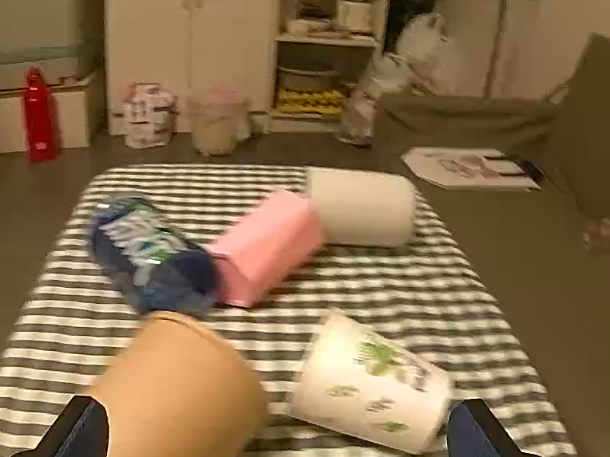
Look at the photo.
width of the pink box seen at 275,238 more than 2cm?
yes
Judging by the photo, is the brown paper cup more to the left or more to the right than the white roll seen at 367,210?
left
The pink box seen at 275,238 stays put; if you carried the brown paper cup there, would you move it right or left across the image?
right
When the brown paper cup is the comparison point, does the pink box seen at 275,238 sit closer to the camera or farther from it?
farther
If someone dragged the white roll to the brown paper cup, would that drag bring the object closer to the camera or farther from it?
closer
To drag the white roll across to the brown paper cup, does it go up or down in the image?
down
